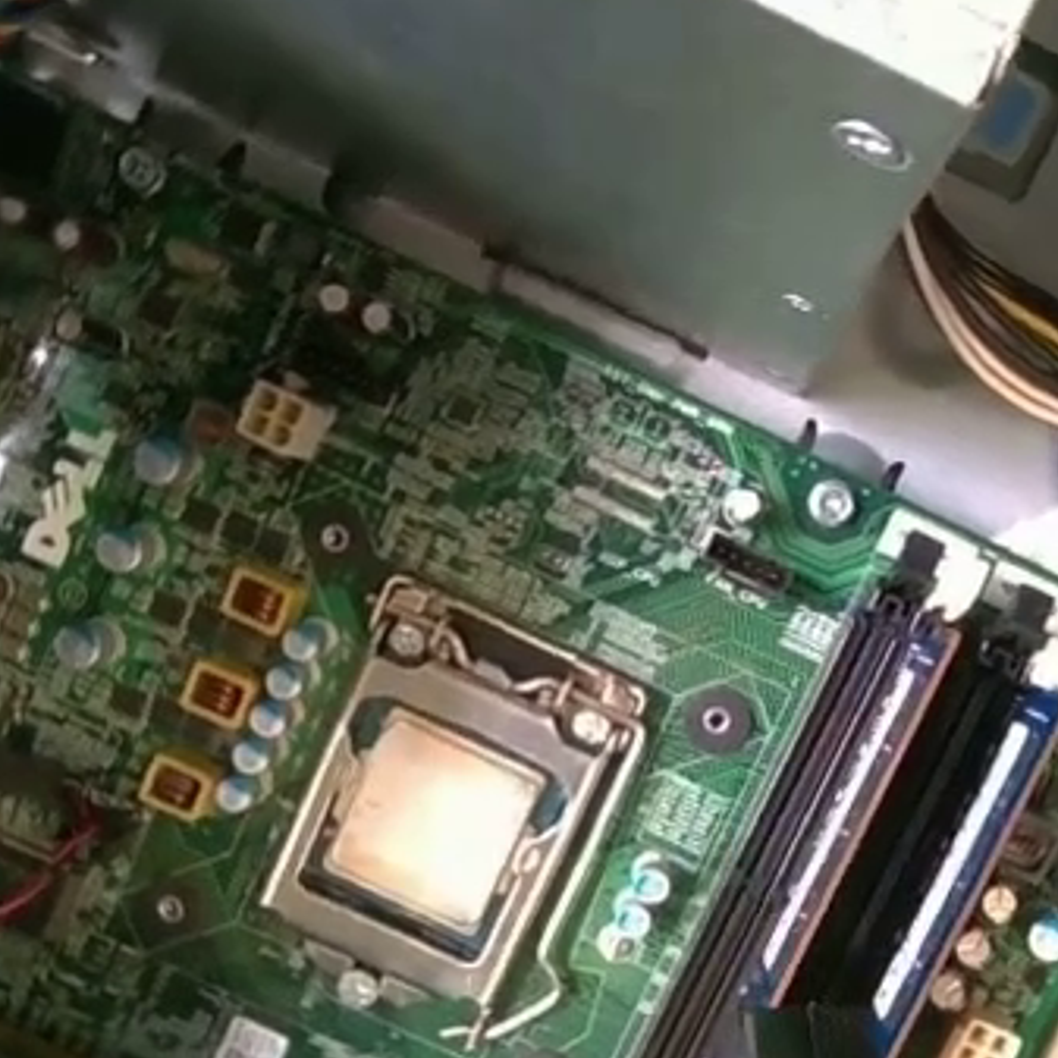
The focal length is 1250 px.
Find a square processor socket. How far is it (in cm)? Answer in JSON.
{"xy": [478, 758], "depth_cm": 21.9}
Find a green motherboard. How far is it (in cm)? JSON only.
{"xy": [340, 679], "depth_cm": 22.0}
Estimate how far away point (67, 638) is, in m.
0.213
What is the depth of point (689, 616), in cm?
22.1
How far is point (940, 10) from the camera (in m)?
0.075
